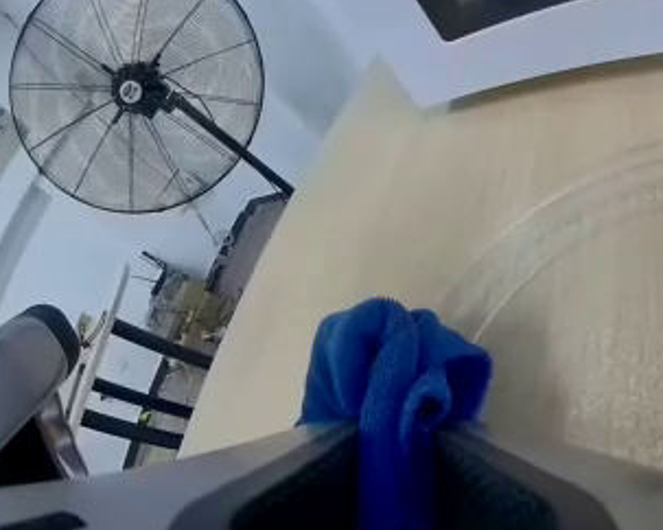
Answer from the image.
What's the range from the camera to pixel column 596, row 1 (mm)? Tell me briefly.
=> Around 100mm.
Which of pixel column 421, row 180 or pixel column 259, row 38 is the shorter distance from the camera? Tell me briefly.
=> Looks like pixel column 421, row 180.
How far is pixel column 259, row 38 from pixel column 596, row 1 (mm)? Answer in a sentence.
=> The distance is about 1358mm.
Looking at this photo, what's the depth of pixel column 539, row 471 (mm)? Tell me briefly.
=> 61mm from the camera.
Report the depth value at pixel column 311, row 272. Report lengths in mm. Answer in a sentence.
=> It's roughly 248mm from the lens.
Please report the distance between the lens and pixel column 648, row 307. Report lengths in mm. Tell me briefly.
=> Depth: 82mm.
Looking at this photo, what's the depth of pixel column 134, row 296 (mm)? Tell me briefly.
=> Approximately 2374mm.
